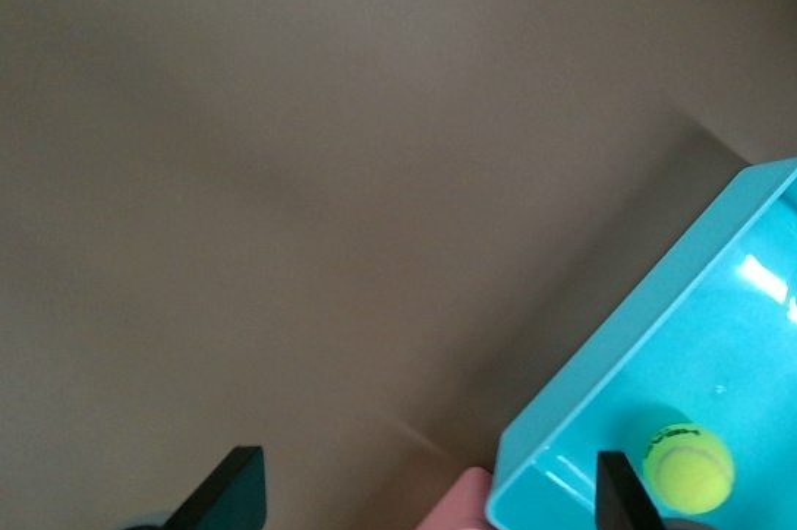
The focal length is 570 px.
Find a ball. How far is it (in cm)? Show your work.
Position in the image: (689, 469)
Edges: (669, 509), (708, 432)
Apparent span = √((708 - 669)² + (509 - 432)²) = 86 px
Actual span ≈ 6.4 cm
Depth = focal length · actual span / apparent span = 570 · 6.4 / 86 = 42.4 cm
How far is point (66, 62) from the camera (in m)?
0.43
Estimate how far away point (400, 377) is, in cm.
46.3
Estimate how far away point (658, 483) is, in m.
0.42
